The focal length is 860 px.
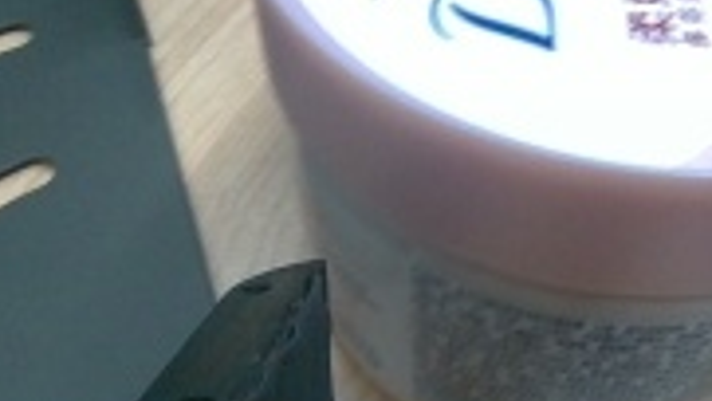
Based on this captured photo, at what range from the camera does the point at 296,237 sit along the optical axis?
165 millimetres

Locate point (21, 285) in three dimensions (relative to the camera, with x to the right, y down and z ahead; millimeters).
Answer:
(-58, 16, 160)

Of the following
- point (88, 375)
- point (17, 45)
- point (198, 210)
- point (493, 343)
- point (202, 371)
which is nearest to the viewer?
point (202, 371)

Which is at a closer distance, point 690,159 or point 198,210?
point 690,159

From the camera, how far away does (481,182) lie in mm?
87

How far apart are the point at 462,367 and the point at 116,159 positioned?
92 millimetres

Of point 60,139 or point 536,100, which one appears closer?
point 536,100

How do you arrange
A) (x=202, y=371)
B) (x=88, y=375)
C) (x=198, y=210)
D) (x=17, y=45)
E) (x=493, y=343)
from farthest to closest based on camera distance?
1. (x=17, y=45)
2. (x=198, y=210)
3. (x=88, y=375)
4. (x=493, y=343)
5. (x=202, y=371)

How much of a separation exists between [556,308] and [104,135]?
11.5 cm

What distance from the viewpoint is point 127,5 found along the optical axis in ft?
0.674

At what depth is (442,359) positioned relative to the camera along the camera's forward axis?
0.385ft

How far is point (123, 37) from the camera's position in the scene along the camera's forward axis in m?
0.201

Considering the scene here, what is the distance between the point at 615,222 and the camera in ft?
0.275

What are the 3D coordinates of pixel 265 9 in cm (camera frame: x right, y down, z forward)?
(-1.0, -2.1, 10.3)

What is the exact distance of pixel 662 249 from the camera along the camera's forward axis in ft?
0.280

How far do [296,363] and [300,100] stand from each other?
3.2 cm

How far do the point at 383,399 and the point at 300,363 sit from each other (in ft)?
0.188

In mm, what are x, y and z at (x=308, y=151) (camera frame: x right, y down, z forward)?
(-5, -6, 111)

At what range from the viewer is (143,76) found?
0.193 meters

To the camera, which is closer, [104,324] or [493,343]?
[493,343]

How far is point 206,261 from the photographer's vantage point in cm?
16.3

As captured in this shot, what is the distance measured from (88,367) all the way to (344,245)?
5.8cm
